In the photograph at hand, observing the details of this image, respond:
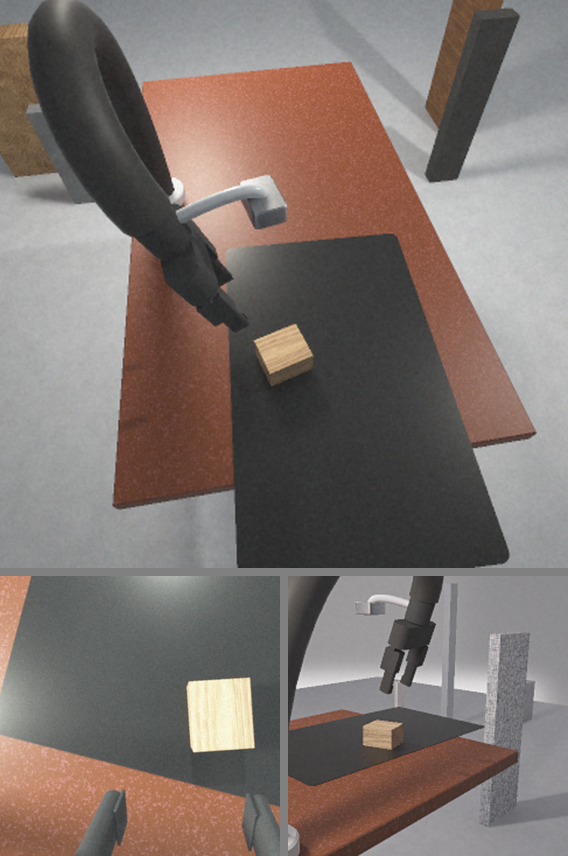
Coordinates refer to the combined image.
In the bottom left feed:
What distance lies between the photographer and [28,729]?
0.970 ft

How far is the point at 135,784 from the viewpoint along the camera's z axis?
279 mm

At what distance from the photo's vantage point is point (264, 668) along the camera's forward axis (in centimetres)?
25.6

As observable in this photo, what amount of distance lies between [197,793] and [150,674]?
0.479 ft

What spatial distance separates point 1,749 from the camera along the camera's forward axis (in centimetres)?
30.2

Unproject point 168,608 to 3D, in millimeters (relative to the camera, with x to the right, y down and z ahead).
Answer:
(34, -121, 272)

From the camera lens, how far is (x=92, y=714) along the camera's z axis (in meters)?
0.285

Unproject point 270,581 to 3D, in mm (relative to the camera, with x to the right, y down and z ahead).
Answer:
(149, -154, 255)

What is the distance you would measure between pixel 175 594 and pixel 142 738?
168 mm

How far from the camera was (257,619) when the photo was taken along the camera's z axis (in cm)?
25.7

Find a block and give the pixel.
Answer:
(220,714)

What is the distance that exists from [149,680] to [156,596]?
95 millimetres

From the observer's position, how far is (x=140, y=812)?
0.913 ft

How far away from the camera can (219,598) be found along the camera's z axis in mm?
264

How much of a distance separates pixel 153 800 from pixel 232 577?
27.1 centimetres
